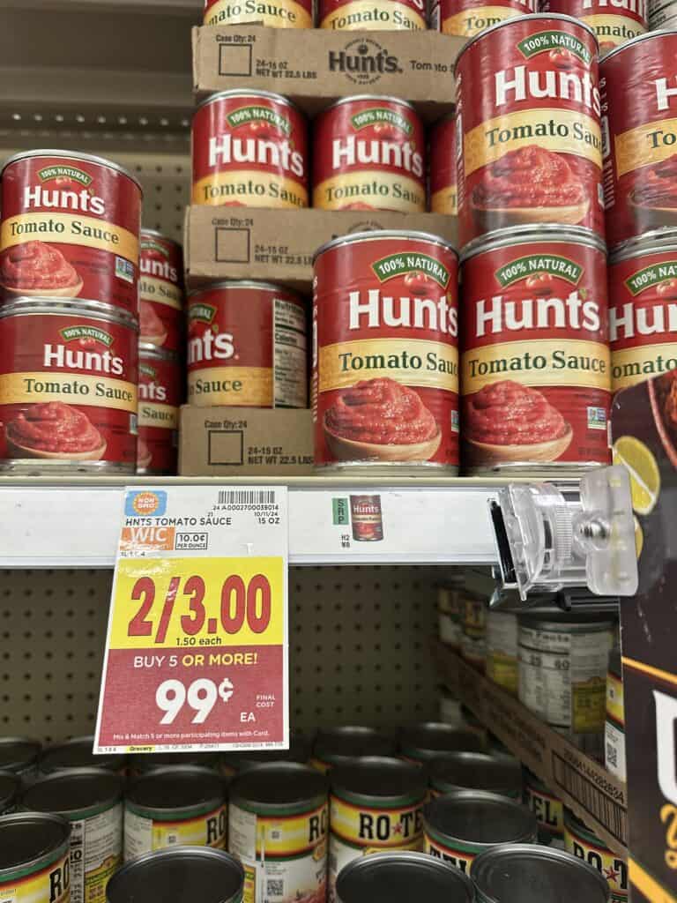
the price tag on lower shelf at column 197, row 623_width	7.3 centimetres.
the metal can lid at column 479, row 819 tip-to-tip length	6.2 centimetres.
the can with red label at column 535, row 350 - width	7.5 centimetres.
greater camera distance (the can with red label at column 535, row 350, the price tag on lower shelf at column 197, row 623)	The can with red label.
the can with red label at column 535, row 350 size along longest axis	12.7 centimetres.
